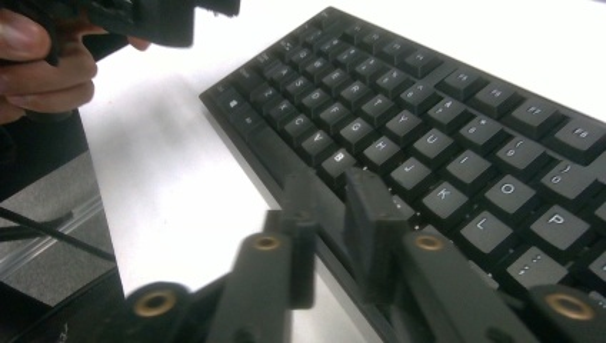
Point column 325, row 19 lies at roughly 0.235 m from the camera.
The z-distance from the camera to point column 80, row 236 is 1.075 m.
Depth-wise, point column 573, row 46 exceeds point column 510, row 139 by 0.048 m.
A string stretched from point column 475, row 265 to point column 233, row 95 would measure 0.174 m.
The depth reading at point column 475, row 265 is 0.110 m.
